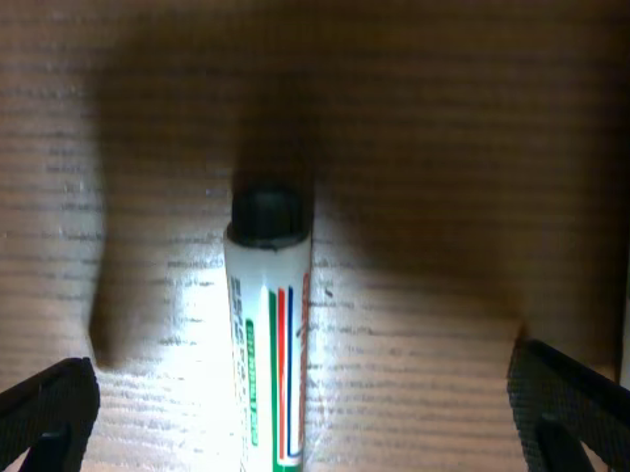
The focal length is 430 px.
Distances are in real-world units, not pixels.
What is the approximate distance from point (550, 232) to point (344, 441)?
0.236ft

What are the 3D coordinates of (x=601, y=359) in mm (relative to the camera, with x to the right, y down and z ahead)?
(66, 29, 102)

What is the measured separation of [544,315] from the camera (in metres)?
0.10

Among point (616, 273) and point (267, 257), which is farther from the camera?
point (616, 273)

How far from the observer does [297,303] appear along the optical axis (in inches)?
3.13

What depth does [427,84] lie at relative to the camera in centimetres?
7.7

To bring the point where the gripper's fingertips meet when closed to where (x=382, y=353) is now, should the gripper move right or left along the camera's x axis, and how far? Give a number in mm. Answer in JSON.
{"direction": "right", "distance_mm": 22}

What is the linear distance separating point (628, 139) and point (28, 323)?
13.3 cm

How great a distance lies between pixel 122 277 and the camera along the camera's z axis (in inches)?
3.63

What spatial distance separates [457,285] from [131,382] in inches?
3.21

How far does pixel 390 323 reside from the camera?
0.321 ft

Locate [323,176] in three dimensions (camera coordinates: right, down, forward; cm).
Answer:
(0.2, -1.2, 8.4)

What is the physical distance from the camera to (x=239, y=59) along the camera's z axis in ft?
0.24

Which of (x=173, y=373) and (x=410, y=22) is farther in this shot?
(x=173, y=373)

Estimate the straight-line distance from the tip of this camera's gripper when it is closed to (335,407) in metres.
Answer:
0.02

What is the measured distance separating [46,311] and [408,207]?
85mm

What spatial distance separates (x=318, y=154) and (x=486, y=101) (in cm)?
3.2

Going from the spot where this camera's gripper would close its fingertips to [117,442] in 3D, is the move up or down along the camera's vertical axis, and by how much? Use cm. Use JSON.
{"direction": "down", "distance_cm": 2.2}

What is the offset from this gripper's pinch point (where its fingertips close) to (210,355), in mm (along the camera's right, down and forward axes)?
(-18, -6, 6)

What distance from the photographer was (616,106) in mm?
79

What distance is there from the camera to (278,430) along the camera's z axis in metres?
0.09

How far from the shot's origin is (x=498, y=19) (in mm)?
73

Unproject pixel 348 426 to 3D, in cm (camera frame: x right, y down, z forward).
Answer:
(0.9, 4.9, 11.1)
